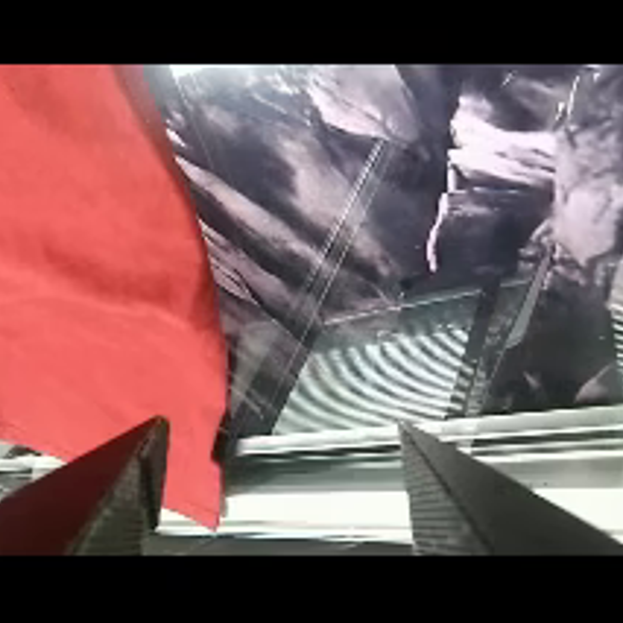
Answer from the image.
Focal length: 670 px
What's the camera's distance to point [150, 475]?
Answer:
14.5 centimeters, roughly.
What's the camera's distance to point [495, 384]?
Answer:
27.5 centimeters, roughly.
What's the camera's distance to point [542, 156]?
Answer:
20.4 centimeters, roughly.
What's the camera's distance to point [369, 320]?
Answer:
27.1 centimeters, roughly.
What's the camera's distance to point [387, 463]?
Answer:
33.1 centimeters, roughly.
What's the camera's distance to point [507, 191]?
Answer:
21.5 centimeters, roughly.
